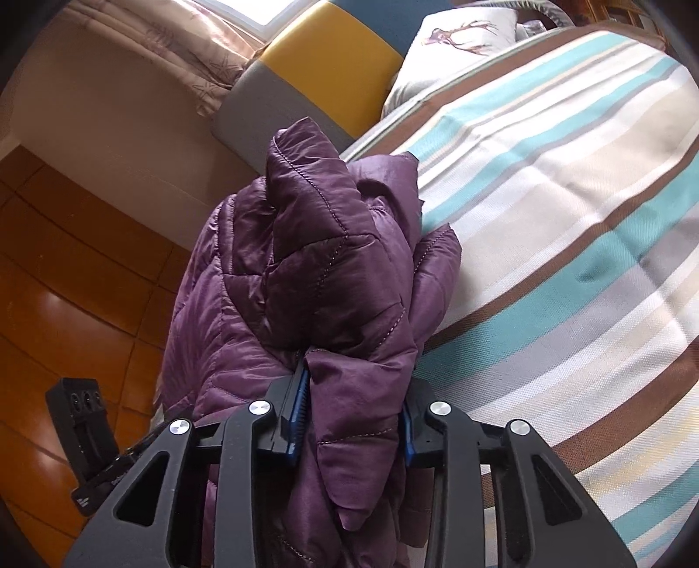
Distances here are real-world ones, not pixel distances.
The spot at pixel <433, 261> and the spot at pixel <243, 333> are 105 millimeters apart.
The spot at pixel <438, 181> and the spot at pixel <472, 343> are 135 millimeters apart.
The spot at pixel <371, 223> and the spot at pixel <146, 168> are 1629 millimeters apart.
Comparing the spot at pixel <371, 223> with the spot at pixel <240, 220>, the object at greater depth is the spot at pixel <240, 220>.
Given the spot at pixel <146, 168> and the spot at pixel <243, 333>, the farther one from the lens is the spot at pixel <146, 168>.
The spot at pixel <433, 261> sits 131 millimeters from the camera.
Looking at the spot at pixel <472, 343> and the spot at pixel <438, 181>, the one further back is the spot at pixel <438, 181>.
